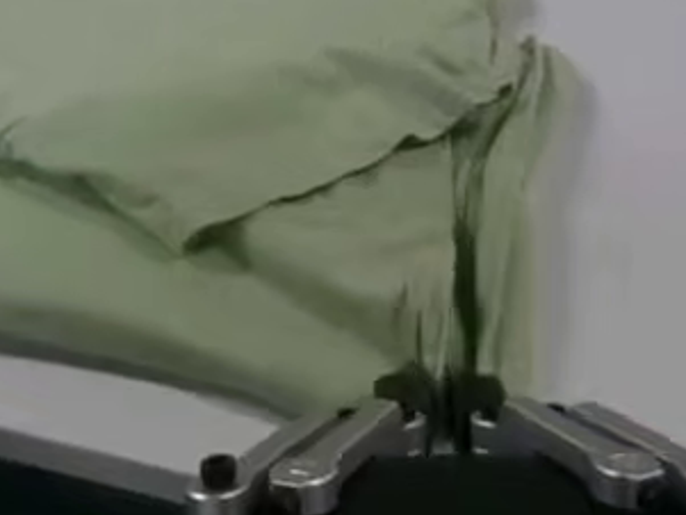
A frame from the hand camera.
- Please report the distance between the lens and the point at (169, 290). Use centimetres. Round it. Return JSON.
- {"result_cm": 28}
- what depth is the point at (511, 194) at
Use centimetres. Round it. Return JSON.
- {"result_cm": 30}
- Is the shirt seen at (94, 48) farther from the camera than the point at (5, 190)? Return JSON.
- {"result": true}
